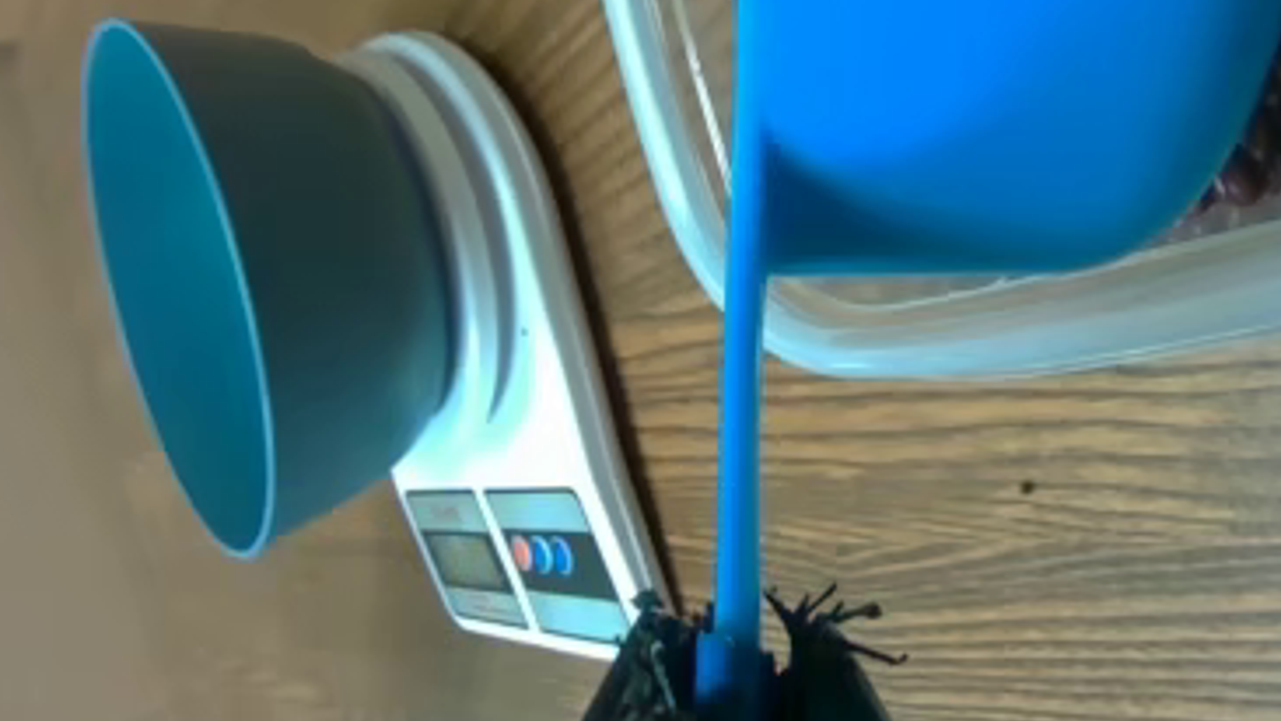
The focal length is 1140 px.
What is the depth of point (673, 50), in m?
0.197
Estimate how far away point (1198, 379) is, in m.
0.212
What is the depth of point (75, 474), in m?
0.996
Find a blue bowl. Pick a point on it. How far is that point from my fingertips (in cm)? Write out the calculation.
Where the fingertips would meet: at (767, 680), depth ≈ 9.5 cm
Blue bowl: at (271, 246), depth ≈ 29.0 cm
Forward = object depth − fingertip depth = 29.0 − 9.5 = 19.5 cm
Right of the fingertips ≈ -12.8 cm
Down from the fingertips ≈ -3.9 cm
Straight-line distance = √(forward² + right² + down²) = √(19.5² + (-12.8)² + (-3.9)²) = 23.6 cm
